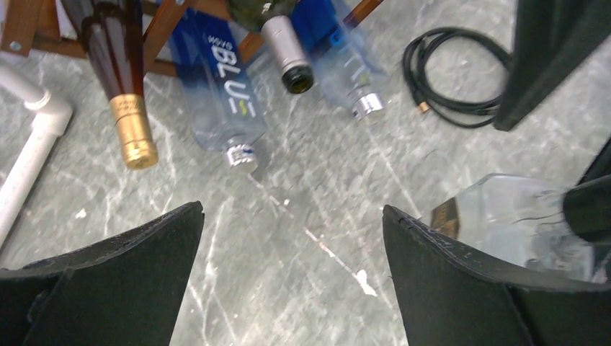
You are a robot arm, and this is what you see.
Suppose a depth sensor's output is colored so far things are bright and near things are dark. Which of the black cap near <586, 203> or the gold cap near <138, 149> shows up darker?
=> The black cap.
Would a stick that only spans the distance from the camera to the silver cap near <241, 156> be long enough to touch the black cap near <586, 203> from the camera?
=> Yes.
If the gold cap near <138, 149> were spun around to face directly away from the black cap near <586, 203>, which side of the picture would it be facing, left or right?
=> Left.
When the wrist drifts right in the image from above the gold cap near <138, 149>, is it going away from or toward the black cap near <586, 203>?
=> Toward.
